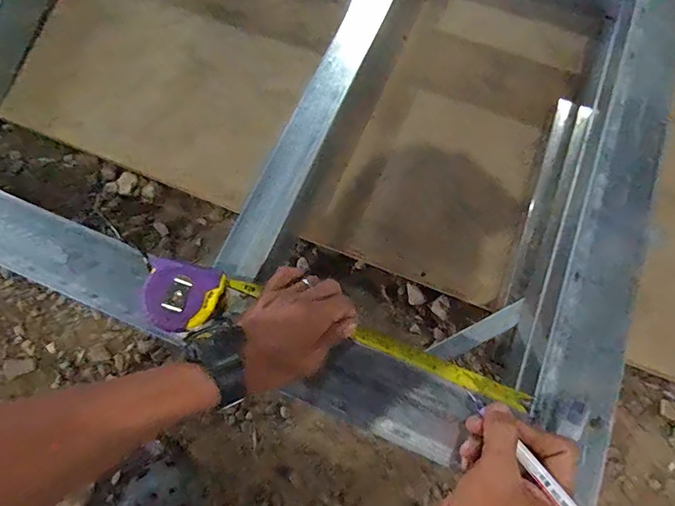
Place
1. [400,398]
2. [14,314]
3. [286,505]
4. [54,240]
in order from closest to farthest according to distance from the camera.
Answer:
[400,398]
[54,240]
[286,505]
[14,314]

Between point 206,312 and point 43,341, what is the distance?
0.394 metres

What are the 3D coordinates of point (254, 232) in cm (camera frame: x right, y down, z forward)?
(-9.3, -2.3, 47.2)

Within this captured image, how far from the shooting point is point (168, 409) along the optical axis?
1.091 ft

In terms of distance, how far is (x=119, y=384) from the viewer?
0.325m

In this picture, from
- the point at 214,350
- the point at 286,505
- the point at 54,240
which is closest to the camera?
the point at 214,350

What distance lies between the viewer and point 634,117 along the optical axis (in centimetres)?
50.9

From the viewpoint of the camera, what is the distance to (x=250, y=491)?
0.572m

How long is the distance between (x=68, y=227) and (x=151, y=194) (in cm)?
23.7

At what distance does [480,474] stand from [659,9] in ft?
2.120

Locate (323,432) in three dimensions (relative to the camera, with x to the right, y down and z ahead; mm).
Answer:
(-21, 256, 603)

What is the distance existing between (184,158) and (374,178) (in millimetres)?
323

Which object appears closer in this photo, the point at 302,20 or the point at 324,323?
the point at 324,323

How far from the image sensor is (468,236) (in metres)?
0.663

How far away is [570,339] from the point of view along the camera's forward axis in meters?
0.428

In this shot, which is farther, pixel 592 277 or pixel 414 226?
pixel 414 226

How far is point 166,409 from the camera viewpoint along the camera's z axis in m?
0.332

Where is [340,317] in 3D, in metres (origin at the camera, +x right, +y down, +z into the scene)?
(0.003, 0.064, 0.416)

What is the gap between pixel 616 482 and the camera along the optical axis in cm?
58.3

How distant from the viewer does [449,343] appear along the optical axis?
531 millimetres

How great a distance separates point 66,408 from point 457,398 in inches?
13.08

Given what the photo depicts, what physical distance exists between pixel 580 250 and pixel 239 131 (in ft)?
1.792

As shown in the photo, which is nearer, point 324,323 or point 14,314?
point 324,323
